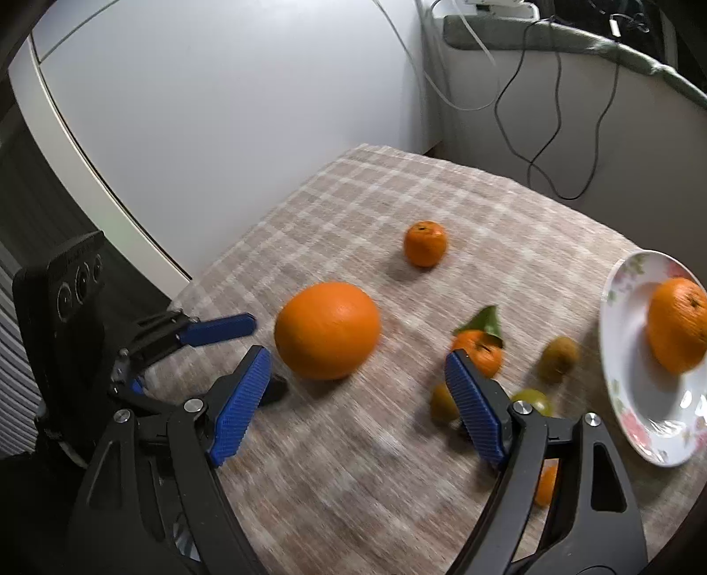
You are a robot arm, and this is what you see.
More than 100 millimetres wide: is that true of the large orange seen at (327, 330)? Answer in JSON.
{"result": false}

